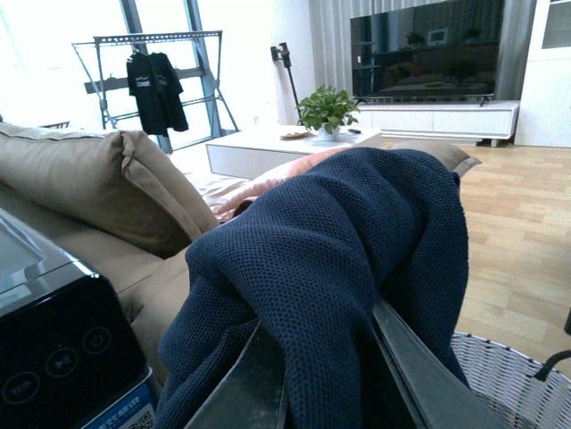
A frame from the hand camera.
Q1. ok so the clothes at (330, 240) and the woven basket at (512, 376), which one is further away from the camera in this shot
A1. woven basket

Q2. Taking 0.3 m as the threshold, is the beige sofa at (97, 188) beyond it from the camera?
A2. Yep

